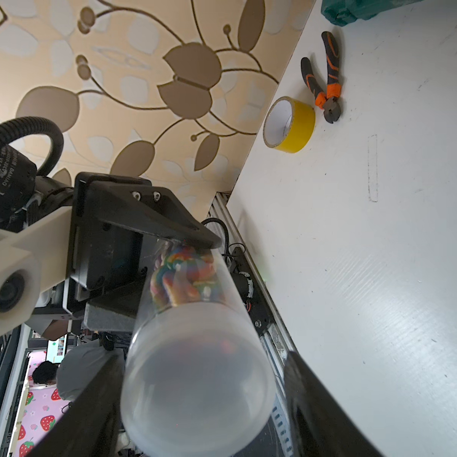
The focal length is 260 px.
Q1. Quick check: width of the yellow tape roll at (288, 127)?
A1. around 9.6 centimetres

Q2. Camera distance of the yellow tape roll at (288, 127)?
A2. around 49.4 centimetres

